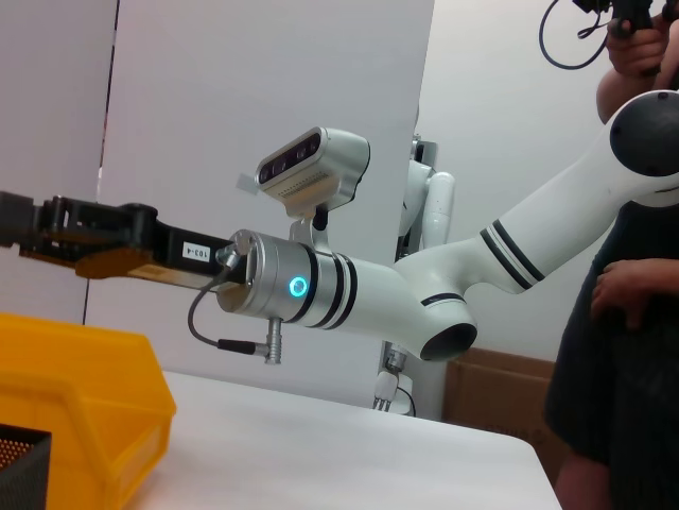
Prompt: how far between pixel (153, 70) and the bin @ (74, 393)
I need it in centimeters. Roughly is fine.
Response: 53 cm.

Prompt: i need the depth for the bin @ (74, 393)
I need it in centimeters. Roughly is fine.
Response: 42 cm.

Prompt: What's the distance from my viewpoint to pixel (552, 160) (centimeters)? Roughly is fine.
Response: 270 cm.

